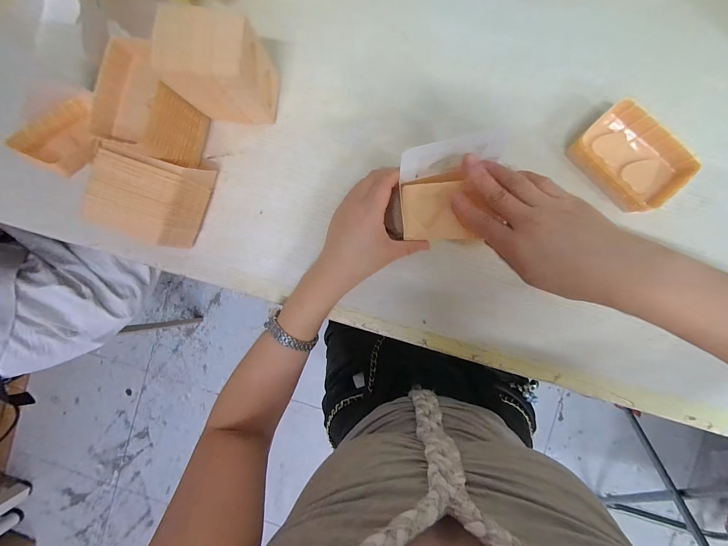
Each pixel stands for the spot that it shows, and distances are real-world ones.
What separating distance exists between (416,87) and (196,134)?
0.836ft

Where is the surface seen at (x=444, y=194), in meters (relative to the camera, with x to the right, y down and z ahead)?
(0.080, -0.078, 0.308)

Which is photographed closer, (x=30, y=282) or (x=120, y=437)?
(x=30, y=282)

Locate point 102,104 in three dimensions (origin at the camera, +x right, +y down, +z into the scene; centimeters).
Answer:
(-26.3, -17.0, 31.2)

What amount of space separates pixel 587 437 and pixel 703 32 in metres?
1.132

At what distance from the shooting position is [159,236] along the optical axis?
1.059 ft

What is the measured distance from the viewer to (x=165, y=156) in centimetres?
32.3

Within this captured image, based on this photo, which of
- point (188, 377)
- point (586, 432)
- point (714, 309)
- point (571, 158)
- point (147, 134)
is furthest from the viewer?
point (188, 377)

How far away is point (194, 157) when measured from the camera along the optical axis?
14.28 inches

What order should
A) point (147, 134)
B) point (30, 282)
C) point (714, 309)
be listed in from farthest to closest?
1. point (30, 282)
2. point (147, 134)
3. point (714, 309)

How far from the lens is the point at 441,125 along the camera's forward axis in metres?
0.351

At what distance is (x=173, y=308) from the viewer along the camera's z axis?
1.162 m

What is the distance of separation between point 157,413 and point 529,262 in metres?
1.383

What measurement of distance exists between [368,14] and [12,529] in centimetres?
206.6

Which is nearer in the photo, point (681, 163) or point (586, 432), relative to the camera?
point (681, 163)

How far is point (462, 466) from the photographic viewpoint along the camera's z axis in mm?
235

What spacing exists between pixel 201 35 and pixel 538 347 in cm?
45.1

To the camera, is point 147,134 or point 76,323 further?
point 76,323

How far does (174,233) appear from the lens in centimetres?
33.7

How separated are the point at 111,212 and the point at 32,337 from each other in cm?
43.6

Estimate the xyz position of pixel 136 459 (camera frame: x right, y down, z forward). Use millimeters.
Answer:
(-860, 706, 1175)

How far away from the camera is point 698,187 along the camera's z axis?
327 mm

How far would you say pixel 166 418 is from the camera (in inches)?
45.91
